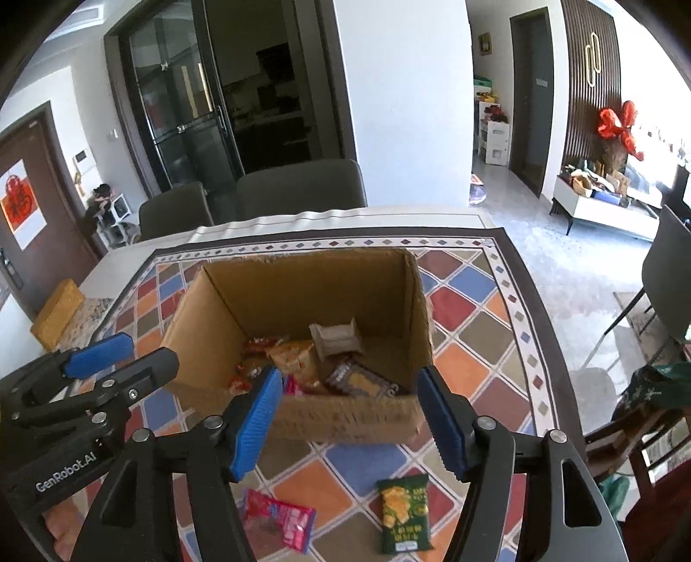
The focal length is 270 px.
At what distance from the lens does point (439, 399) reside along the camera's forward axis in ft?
0.291

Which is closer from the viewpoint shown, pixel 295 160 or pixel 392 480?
pixel 392 480

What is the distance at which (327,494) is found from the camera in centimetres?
22.6

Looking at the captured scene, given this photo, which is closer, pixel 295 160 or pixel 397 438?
pixel 397 438

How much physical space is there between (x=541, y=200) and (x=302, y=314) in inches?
110.27

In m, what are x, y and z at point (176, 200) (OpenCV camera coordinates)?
(-0.629, -0.357, 0.779)

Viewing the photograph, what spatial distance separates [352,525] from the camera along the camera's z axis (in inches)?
7.83

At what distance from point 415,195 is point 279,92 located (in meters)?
2.742

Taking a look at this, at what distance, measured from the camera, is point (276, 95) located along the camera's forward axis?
262.5 centimetres

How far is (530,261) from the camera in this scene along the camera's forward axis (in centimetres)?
147.4

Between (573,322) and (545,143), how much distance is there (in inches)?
78.44

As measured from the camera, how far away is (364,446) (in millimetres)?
262

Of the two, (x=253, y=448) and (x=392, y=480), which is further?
(x=392, y=480)

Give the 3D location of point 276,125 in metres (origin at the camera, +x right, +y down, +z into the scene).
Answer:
(-0.909, -2.163, 2.749)

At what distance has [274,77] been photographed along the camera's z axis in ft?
7.967

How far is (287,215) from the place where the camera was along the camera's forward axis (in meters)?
0.661

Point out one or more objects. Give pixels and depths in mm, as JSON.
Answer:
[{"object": "green packet", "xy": [404, 515], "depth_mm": 192}, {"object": "small pale cardboard insert", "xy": [335, 340], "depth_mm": 316}]

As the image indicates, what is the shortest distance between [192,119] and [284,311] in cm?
170.1
